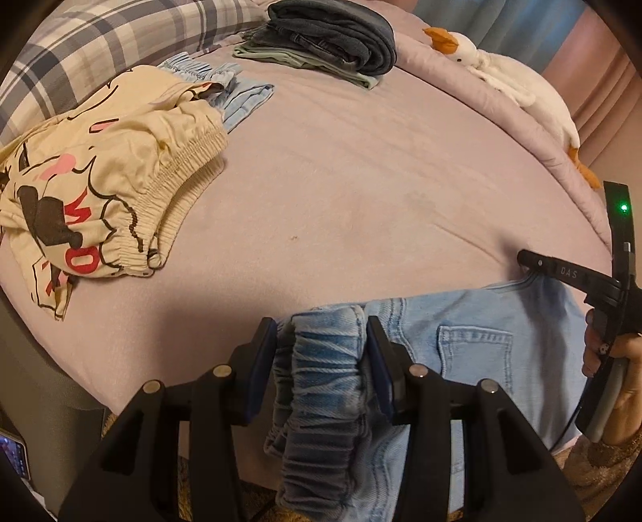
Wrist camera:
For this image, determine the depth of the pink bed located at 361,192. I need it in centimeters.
19.5
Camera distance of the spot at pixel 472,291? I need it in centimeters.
17.3
